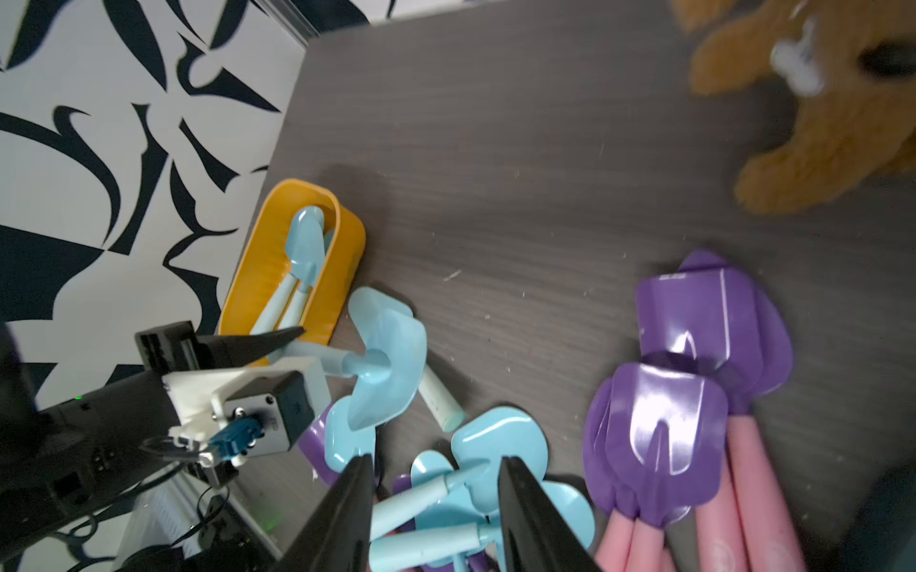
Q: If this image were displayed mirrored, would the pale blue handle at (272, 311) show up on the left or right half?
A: Right
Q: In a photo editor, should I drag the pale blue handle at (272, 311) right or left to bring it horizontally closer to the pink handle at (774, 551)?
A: Right
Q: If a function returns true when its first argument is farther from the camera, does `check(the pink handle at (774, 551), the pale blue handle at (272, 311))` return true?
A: No
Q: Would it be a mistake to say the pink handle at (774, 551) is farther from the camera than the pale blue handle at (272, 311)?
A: Yes
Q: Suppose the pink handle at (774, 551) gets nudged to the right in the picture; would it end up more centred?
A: No
